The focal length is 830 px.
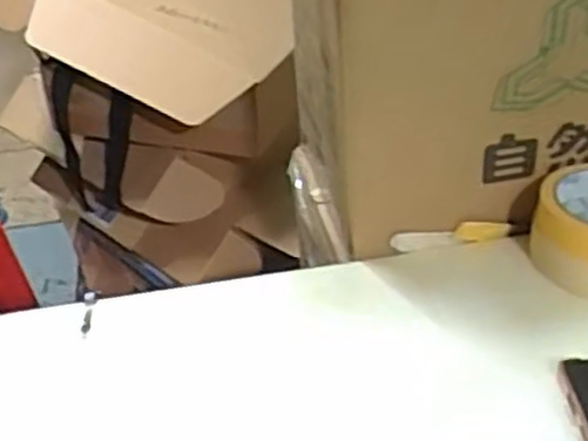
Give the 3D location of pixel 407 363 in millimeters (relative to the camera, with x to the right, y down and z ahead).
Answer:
(82, 103, 592)

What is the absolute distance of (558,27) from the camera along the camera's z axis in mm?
561

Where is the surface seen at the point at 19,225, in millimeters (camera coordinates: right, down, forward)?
(-665, 13, 2017)

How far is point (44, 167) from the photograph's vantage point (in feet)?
3.538

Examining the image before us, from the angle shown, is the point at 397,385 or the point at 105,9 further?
the point at 105,9

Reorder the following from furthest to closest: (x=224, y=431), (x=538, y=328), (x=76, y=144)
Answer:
(x=76, y=144) → (x=224, y=431) → (x=538, y=328)

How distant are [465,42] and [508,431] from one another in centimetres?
37.0

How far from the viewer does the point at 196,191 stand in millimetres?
922

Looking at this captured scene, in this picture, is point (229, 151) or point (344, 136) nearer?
point (344, 136)

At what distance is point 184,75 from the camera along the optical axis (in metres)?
0.796

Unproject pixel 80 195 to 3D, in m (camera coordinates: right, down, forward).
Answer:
(-0.264, -0.031, 1.028)

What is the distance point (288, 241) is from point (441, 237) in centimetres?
28.2

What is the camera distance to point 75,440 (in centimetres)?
62.5

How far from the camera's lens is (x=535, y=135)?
1.977 ft

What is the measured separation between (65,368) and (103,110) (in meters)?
0.374

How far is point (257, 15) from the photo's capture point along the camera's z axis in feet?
2.789

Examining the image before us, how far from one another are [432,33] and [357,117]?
6.19 inches

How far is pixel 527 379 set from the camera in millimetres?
533

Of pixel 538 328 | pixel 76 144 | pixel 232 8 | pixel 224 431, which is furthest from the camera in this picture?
pixel 76 144

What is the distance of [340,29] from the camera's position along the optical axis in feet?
2.162

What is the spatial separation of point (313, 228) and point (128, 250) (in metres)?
0.312

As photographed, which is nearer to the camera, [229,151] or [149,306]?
[149,306]

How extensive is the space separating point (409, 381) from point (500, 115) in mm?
200
